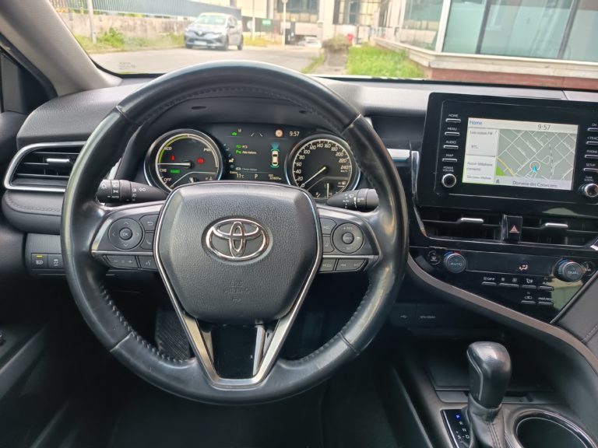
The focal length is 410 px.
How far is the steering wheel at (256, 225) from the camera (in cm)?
47.6
